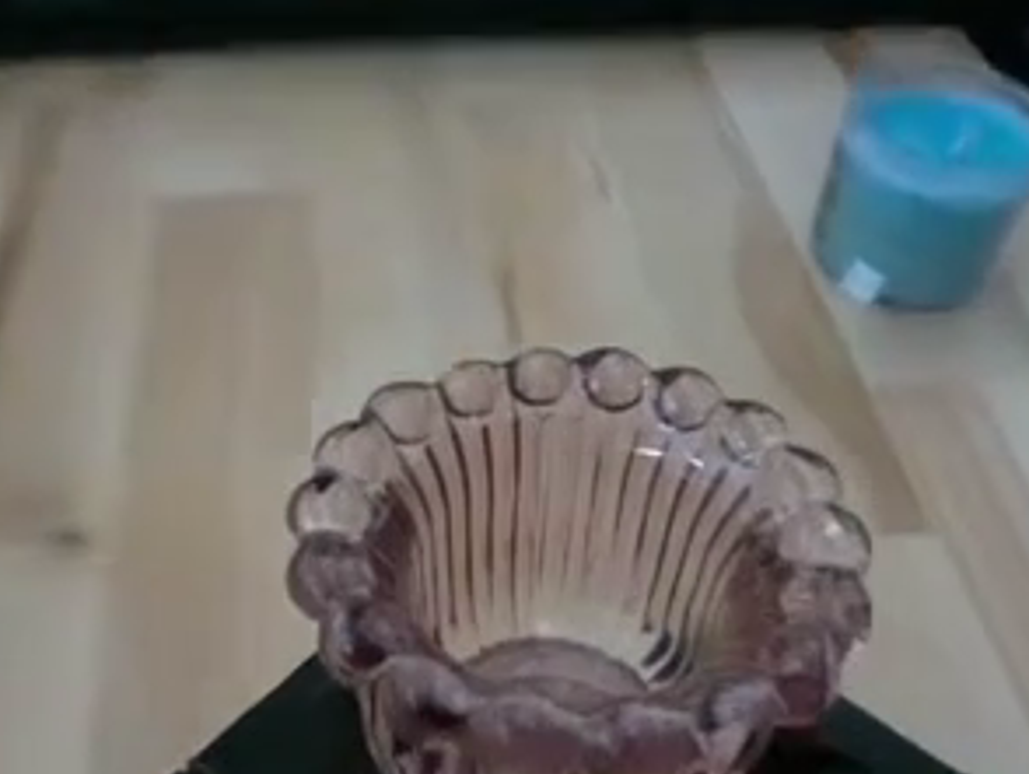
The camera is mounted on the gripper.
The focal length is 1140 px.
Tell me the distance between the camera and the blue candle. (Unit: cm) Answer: around 28.3 cm
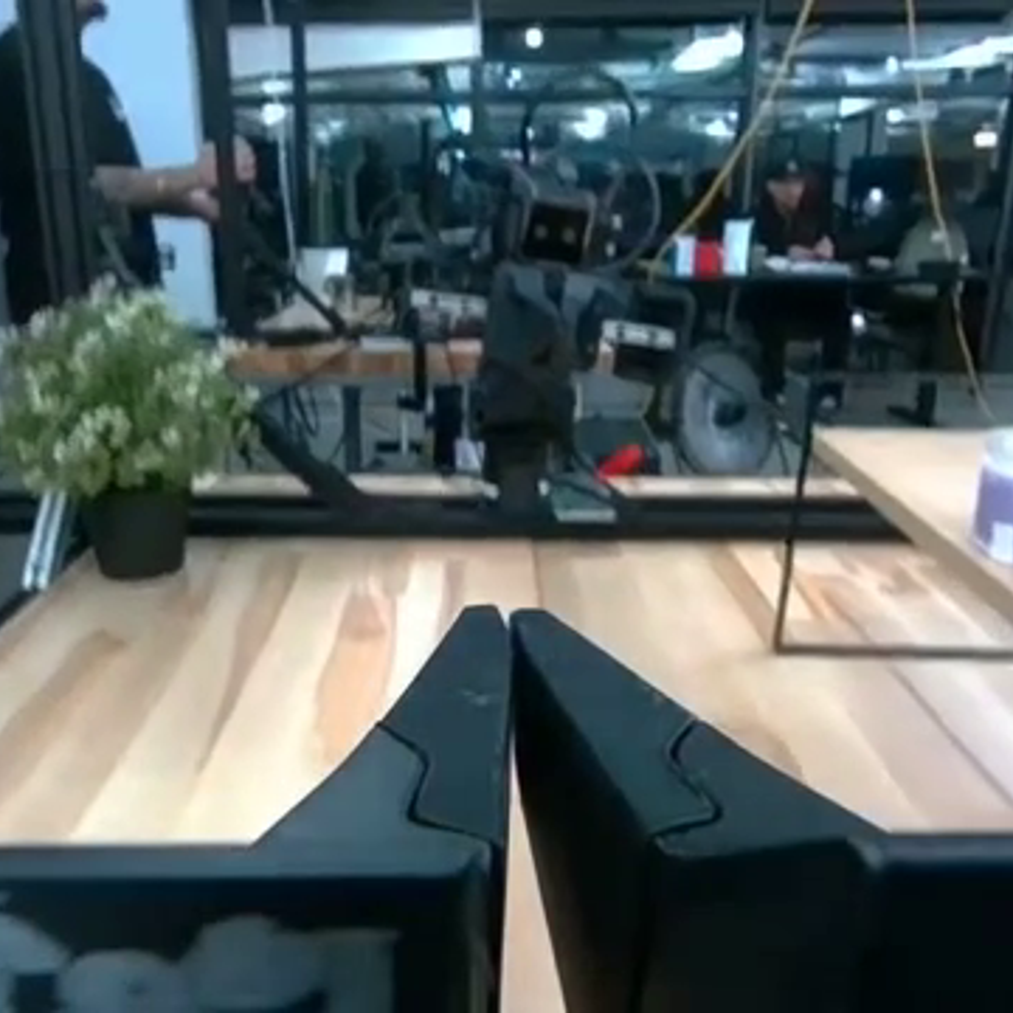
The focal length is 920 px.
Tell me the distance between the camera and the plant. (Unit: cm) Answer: around 61.9 cm
